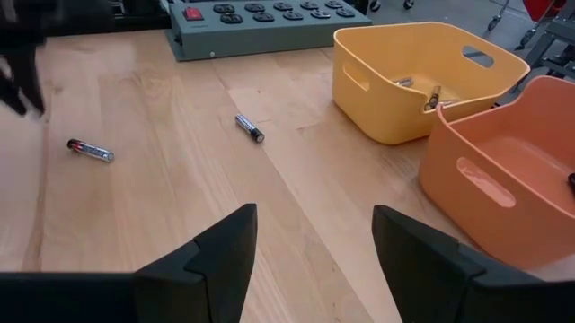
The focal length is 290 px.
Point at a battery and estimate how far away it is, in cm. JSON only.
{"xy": [76, 144], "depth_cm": 25.9}
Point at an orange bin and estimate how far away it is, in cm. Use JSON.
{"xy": [524, 133], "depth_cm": 33.3}
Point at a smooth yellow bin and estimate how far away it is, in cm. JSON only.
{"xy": [388, 53], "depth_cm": 38.7}
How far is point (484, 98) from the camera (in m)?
0.30
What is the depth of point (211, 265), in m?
0.06
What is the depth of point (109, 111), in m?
0.31
